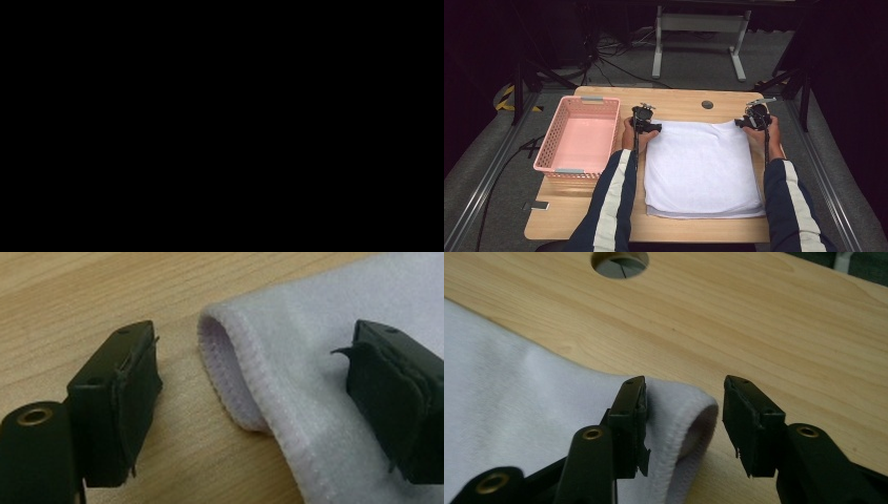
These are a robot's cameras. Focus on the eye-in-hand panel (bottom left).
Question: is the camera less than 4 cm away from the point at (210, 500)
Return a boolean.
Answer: false

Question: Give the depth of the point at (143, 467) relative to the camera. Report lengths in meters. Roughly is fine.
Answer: 0.10 m

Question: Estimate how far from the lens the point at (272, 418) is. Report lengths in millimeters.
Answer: 80 mm

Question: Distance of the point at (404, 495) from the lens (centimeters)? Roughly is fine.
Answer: 8 cm

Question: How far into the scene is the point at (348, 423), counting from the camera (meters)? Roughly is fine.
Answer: 0.08 m

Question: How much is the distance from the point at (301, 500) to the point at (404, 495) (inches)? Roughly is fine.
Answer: 1 in

